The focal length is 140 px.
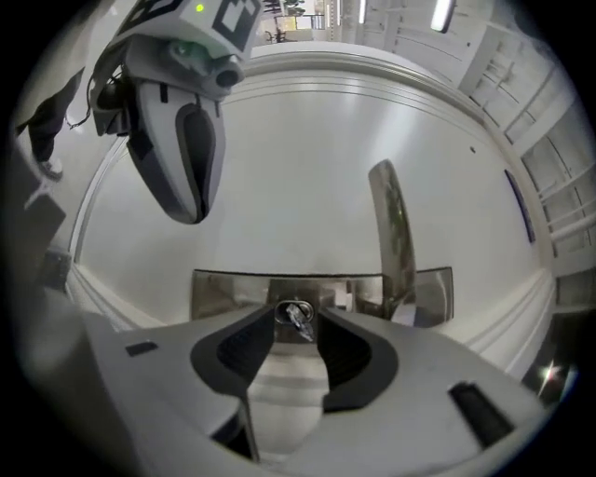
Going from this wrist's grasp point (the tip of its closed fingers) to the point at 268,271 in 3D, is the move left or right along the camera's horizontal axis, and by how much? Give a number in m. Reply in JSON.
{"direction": "left", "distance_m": 0.024}

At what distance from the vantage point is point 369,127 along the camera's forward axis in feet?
0.671

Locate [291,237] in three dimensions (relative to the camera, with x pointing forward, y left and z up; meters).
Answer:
(0.157, 0.007, -0.001)

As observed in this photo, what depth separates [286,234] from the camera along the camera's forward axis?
0.520ft

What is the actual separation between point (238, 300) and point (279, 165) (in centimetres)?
18.0

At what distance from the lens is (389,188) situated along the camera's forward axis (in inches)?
3.48

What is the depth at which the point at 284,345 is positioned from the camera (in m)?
0.115

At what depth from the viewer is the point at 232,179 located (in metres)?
0.187

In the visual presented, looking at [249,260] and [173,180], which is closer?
[173,180]

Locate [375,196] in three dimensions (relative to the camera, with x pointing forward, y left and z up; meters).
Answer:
(0.100, -0.062, 0.032)

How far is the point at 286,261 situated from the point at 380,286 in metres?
0.100

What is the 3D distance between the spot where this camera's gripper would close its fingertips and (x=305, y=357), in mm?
65

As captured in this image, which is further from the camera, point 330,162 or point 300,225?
point 330,162

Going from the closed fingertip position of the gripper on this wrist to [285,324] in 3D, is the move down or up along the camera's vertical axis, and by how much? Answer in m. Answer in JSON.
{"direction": "down", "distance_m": 0.034}

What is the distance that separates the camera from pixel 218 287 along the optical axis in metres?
0.138

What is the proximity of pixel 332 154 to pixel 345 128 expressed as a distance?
7.9 centimetres

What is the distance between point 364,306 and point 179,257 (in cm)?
23.3

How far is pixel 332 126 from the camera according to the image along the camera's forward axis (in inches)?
8.17

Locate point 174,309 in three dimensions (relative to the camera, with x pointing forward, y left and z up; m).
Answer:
(0.139, 0.164, -0.098)

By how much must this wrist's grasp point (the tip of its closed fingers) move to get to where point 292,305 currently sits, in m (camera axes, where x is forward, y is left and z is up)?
(0.018, -0.003, -0.012)

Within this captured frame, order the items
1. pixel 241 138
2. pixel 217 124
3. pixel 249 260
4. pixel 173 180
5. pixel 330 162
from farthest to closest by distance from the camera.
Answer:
pixel 241 138 > pixel 330 162 > pixel 249 260 > pixel 217 124 > pixel 173 180

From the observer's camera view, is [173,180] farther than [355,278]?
No

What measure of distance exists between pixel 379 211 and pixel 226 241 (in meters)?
0.163

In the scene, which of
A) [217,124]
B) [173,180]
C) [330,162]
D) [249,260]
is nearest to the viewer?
[173,180]

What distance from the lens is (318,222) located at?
16.0 cm

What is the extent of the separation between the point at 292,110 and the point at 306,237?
0.270 m

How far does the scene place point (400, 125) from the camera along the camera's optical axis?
0.207 meters
